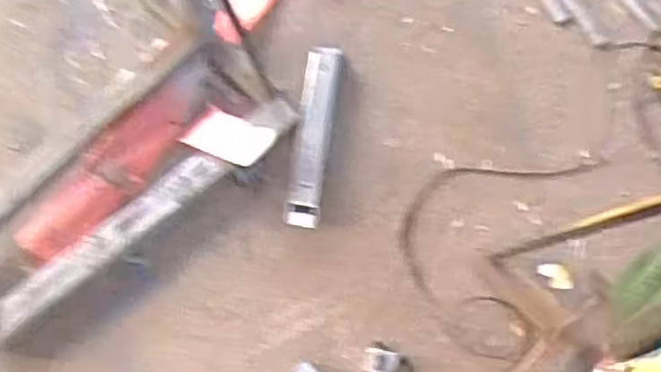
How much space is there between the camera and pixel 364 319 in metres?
1.404

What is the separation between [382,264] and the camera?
1452 mm

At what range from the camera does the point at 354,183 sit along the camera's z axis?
1516mm

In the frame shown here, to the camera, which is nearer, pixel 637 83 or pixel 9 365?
pixel 9 365

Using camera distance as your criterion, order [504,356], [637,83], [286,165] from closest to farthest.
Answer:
[504,356]
[286,165]
[637,83]

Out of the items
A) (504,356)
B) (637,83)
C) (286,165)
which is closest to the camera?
(504,356)

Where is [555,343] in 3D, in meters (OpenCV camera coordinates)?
(0.459, 0.323, 1.355)

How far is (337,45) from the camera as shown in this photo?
1673 mm

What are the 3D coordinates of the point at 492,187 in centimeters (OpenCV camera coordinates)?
(35.9, 0.9, 152.1)

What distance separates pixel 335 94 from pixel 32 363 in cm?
88.0

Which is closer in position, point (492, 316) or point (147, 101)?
point (492, 316)

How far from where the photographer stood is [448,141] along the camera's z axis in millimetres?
1571

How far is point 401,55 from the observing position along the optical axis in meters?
1.656

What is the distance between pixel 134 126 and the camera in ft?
5.116

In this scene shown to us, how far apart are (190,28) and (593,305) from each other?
1094mm

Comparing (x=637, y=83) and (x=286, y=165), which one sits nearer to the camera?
(x=286, y=165)

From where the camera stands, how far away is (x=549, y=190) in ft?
4.946

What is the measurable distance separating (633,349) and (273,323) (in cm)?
114.3

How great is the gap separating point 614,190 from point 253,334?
851mm

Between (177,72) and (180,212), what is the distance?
0.341 meters

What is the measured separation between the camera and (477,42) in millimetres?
1706

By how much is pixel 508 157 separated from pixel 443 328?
16.92 inches

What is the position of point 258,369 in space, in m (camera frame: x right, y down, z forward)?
(-0.149, 0.386, 1.382)
